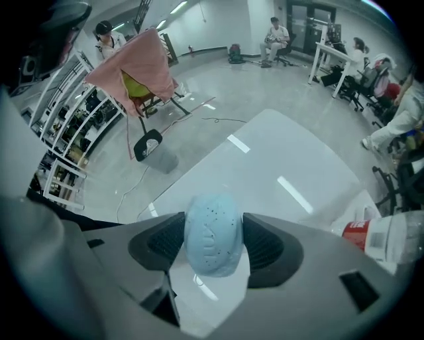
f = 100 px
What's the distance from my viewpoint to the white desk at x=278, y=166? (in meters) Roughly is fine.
0.19 meters
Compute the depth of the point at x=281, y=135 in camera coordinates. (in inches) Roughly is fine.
9 inches
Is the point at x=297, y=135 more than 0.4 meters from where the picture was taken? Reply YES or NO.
NO
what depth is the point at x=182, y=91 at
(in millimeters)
1442 millimeters
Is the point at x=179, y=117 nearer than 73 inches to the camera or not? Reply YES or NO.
YES
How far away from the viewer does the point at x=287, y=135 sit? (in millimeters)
216 millimeters
